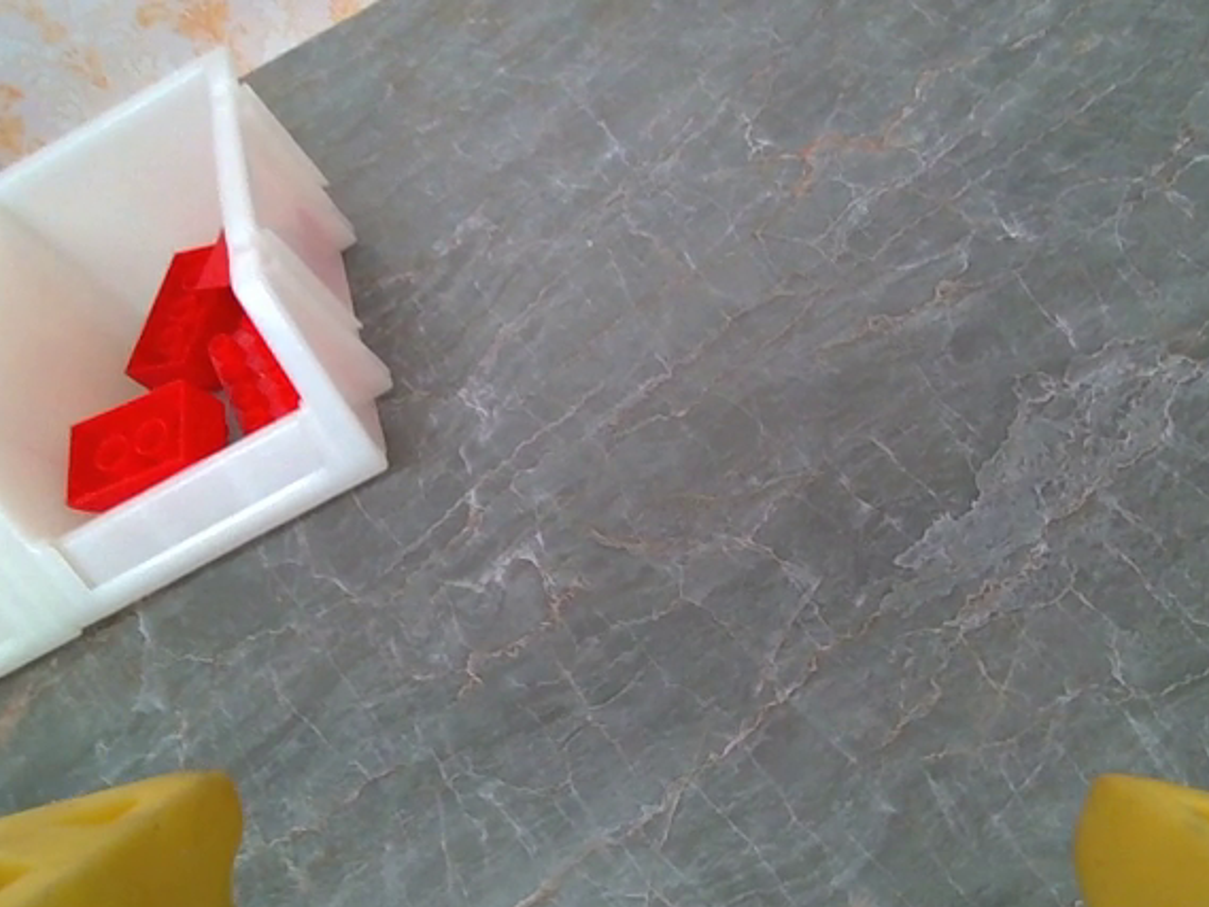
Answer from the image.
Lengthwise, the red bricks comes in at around 2 in.
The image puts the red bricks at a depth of 11 in.
